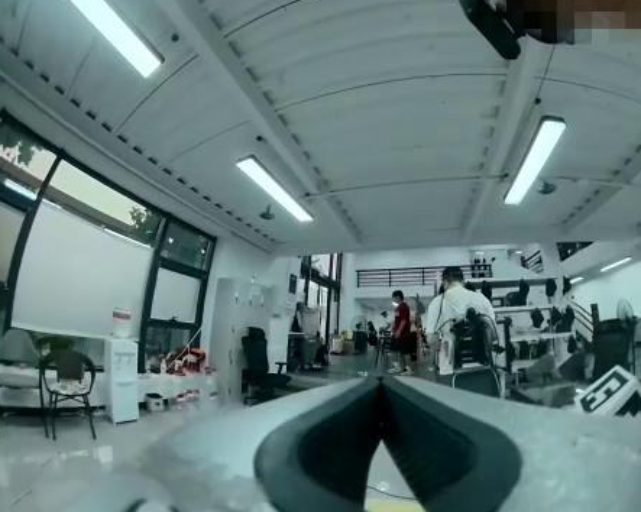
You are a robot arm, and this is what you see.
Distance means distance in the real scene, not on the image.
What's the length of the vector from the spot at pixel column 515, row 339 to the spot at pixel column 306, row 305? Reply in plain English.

Close to 3.89 m.

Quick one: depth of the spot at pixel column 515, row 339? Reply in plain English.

Maybe 1.83 m.

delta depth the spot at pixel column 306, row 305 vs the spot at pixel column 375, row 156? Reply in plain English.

2.72 m, approximately.

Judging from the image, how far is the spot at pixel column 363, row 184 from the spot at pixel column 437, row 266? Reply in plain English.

Approximately 2.84 m.

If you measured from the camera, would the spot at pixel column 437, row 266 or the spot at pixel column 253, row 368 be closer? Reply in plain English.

I'd say the spot at pixel column 253, row 368.

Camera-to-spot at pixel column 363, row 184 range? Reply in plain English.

It's 2.46 m away.

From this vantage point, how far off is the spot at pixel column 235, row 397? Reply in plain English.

2.76 m.

